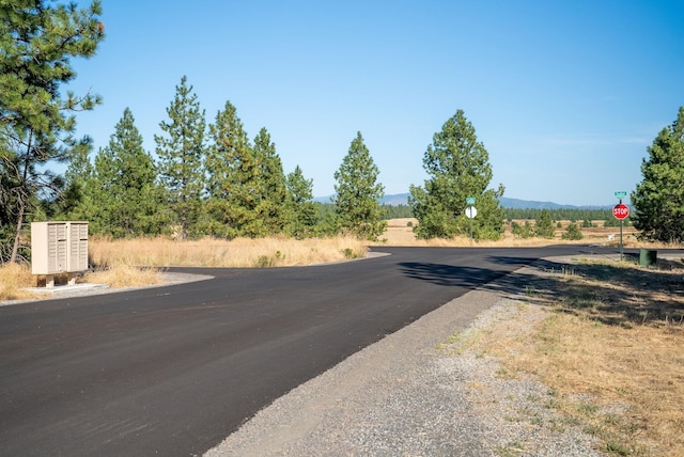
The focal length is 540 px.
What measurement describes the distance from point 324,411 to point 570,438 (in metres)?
2.11

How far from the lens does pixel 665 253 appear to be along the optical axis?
98.1 feet

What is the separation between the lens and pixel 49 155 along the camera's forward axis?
16.3 metres

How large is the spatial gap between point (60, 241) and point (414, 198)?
114 ft

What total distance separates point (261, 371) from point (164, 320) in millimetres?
4142

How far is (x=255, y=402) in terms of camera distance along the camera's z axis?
5.29 metres

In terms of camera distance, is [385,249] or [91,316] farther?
[385,249]

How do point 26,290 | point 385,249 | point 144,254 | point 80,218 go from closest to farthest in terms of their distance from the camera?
1. point 26,290
2. point 144,254
3. point 80,218
4. point 385,249

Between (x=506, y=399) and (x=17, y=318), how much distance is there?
909 cm

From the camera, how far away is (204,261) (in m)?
25.2

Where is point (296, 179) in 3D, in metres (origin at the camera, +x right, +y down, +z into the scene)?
(-4.48, -4.80, 53.53)

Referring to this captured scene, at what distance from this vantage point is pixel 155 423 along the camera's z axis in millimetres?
4660

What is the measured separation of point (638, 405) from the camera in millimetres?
5195

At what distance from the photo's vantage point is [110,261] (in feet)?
74.5

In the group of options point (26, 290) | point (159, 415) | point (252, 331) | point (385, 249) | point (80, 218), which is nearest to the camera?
point (159, 415)

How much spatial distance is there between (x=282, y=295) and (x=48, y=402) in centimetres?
846

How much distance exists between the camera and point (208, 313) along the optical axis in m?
10.8

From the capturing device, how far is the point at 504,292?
14477 mm

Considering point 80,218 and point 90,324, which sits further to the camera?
point 80,218

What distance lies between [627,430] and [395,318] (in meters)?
5.86

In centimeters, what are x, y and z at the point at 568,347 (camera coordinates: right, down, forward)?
(320, 169, 769)

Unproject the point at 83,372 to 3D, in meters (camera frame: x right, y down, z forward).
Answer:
(-3.01, 1.68, 6.32)
